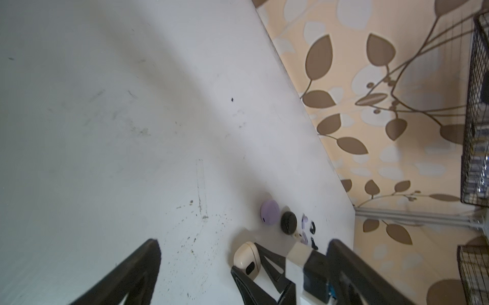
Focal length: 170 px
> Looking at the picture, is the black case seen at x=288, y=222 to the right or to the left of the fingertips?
right
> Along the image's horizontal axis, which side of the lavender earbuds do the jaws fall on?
left
